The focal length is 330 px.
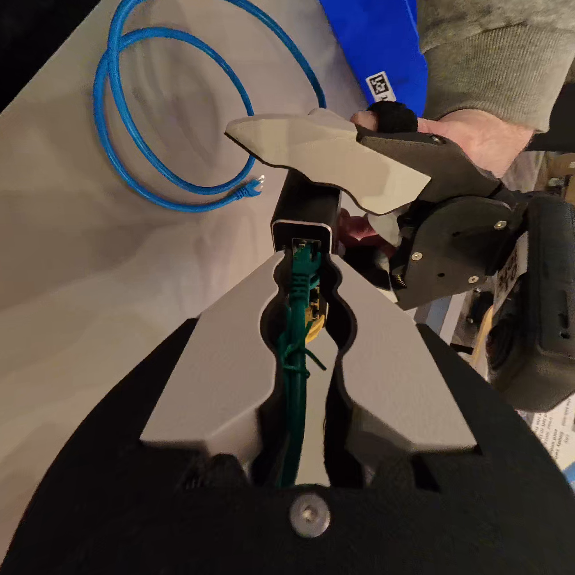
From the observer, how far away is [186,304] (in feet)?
1.06

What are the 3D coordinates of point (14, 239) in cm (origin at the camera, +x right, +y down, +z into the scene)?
(-18.6, -3.3, 24.2)

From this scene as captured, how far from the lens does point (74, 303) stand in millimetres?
267

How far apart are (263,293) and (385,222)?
0.12 m

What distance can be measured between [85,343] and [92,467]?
24.7 centimetres

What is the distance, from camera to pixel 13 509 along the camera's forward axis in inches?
10.08

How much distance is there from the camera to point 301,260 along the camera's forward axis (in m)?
0.14

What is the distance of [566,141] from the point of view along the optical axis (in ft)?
3.19

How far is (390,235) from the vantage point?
19.9 centimetres

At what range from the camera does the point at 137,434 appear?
0.218 ft

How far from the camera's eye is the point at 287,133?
0.14 metres

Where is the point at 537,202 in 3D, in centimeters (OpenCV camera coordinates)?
(13.0, -4.4, 16.2)

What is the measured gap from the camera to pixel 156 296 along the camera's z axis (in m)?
0.31

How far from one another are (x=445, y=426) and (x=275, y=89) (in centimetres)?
38.7

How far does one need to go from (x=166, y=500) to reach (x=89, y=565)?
0.01 meters

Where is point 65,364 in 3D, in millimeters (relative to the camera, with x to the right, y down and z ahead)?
(-169, 60, 268)
